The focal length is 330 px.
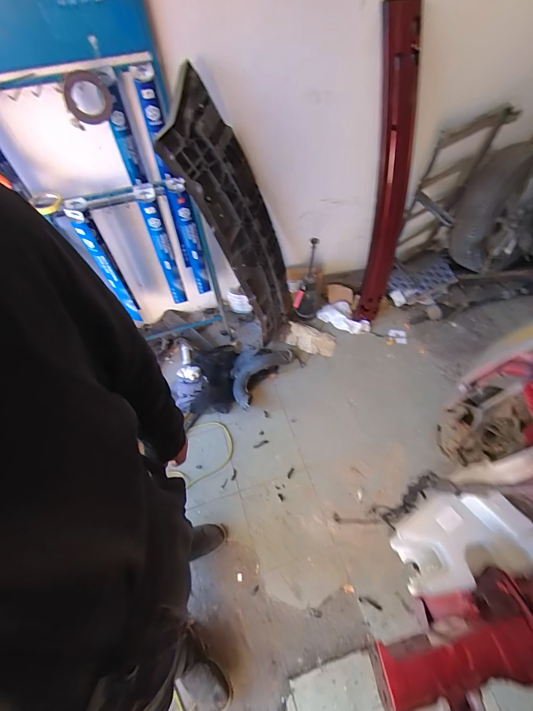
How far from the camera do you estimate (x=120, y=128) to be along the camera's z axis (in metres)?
1.006

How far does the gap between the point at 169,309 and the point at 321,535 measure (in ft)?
4.255

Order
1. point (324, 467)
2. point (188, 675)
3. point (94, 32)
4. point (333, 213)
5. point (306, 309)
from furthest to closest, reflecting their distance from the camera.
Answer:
point (306, 309)
point (333, 213)
point (324, 467)
point (188, 675)
point (94, 32)

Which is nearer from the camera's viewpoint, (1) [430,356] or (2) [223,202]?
(2) [223,202]

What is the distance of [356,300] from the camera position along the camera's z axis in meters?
1.875

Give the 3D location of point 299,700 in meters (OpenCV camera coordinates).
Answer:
(0.106, 1.106, 1.045)

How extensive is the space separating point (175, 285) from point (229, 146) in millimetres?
583

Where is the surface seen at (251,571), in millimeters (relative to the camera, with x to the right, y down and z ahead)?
(-57, 825, 1249)

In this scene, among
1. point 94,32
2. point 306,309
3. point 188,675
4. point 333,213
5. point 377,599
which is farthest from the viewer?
point 306,309

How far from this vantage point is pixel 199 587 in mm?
1244

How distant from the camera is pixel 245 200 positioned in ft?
4.090

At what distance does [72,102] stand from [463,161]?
5.263ft

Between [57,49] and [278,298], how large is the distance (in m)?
1.127

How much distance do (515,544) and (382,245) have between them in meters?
1.426

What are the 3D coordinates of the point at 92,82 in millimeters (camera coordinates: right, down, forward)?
(-476, -747, 894)

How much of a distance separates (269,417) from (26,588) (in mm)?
1400

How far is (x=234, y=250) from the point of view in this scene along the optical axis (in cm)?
131.0

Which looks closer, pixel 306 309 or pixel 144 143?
pixel 144 143

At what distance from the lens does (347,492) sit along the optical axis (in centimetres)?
136.5

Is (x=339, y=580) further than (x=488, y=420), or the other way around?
(x=339, y=580)

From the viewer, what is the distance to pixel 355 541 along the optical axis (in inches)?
50.27

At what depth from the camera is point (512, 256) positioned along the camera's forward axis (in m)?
1.808

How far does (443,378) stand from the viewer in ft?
5.263
